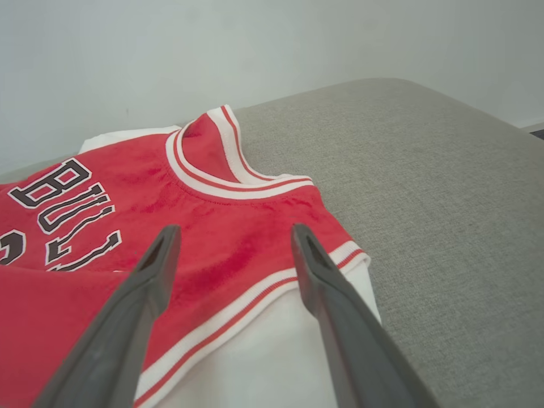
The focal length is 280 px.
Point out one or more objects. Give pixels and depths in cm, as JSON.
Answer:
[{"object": "garment", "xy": [70, 255], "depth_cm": 17.9}]

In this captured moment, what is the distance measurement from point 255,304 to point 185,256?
0.180ft

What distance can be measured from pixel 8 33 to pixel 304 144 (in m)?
0.489

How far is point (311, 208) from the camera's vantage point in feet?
0.601

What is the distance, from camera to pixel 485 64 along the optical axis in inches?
22.88

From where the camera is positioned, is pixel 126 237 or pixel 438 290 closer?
pixel 438 290

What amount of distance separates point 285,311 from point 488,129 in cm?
25.5

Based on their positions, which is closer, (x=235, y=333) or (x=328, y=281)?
(x=328, y=281)

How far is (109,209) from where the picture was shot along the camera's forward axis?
19.8 cm

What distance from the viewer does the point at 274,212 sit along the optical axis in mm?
186

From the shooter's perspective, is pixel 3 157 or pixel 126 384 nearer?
pixel 126 384

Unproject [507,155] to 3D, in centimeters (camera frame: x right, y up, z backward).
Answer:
(18.3, 3.8, -22.8)

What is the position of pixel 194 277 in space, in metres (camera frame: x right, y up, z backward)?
(-0.042, -0.041, -0.149)

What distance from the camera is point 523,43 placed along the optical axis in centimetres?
57.1

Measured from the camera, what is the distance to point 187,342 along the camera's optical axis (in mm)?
129

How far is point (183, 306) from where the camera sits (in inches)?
5.53

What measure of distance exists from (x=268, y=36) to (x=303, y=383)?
0.498m

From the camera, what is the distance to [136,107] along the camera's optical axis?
1.565ft
